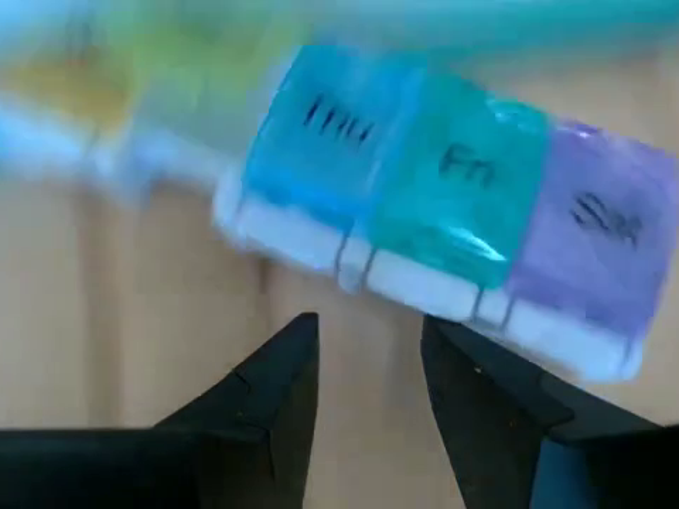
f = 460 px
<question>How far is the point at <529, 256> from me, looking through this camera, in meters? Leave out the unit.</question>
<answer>0.093</answer>
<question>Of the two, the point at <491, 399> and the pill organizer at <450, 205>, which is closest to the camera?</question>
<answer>point at <491, 399></answer>
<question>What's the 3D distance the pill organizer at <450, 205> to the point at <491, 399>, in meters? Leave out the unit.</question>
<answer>0.043</answer>
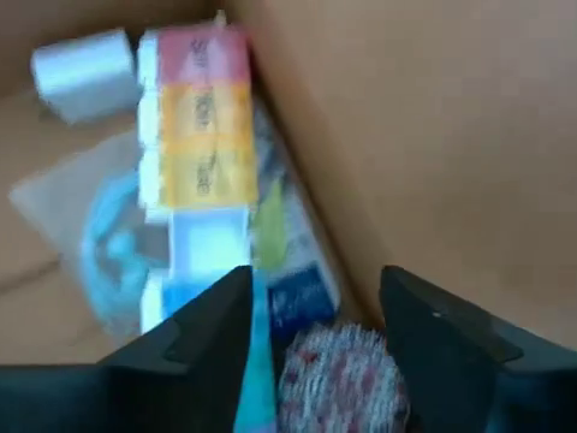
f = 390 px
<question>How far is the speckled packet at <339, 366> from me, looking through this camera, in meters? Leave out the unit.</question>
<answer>0.172</answer>
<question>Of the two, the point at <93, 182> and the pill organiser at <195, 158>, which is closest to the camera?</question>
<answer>pill organiser at <195, 158></answer>
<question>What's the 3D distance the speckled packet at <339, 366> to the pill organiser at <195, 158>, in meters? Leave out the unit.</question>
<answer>0.116</answer>
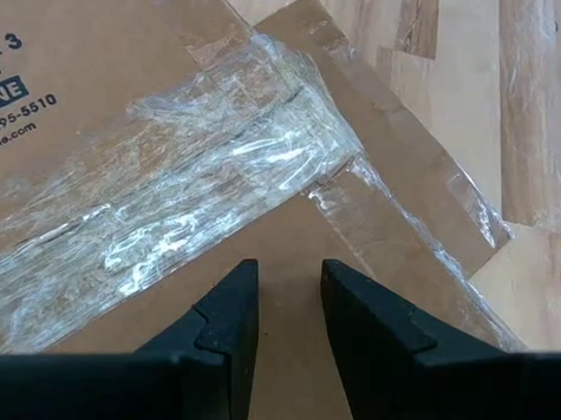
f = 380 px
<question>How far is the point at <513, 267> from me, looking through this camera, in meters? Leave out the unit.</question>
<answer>0.225</answer>
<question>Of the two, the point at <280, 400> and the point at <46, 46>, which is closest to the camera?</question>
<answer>point at <280, 400></answer>
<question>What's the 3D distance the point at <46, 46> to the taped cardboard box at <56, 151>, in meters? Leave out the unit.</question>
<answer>0.038</answer>
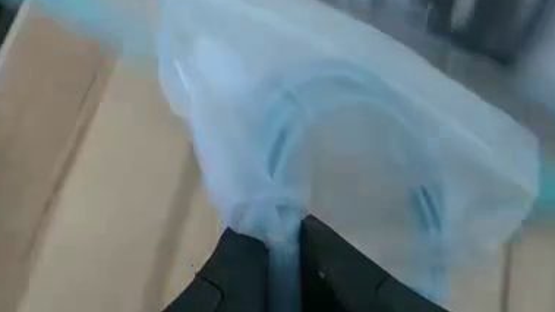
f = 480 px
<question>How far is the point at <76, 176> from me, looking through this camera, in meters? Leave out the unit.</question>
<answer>0.157</answer>
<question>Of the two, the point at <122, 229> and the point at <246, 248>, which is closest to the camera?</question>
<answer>point at <246, 248></answer>
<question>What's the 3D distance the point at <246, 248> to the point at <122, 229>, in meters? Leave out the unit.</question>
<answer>0.078</answer>
